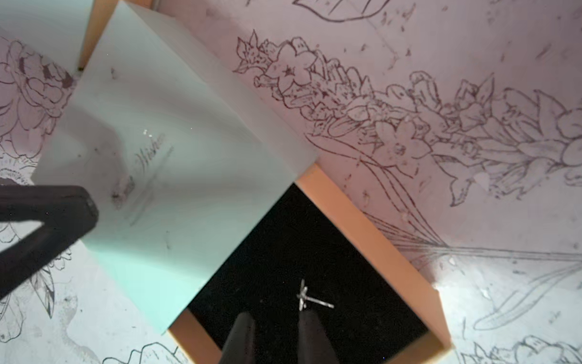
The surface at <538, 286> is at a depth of 13.0cm.
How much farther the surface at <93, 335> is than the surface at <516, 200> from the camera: 8.2cm.
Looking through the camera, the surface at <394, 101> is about 12.7cm away.
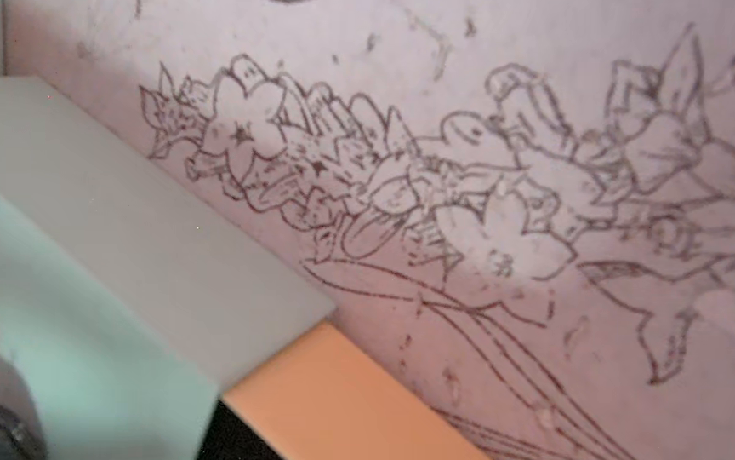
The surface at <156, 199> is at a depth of 11.2cm.
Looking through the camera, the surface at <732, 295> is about 8.2cm away.
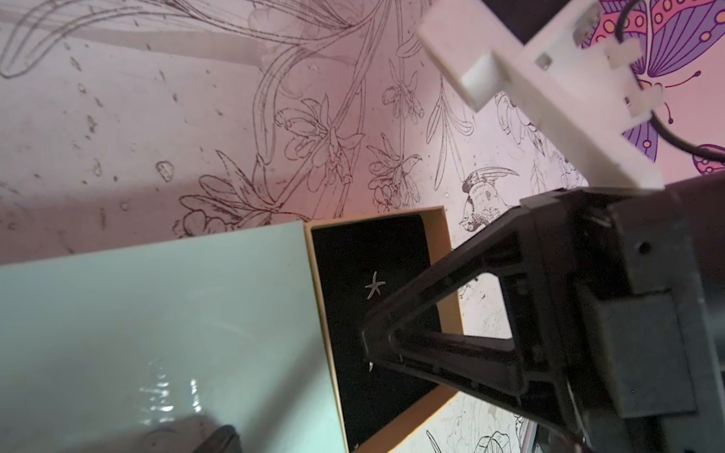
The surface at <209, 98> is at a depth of 14.8cm.
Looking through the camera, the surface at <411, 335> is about 14.9cm away.
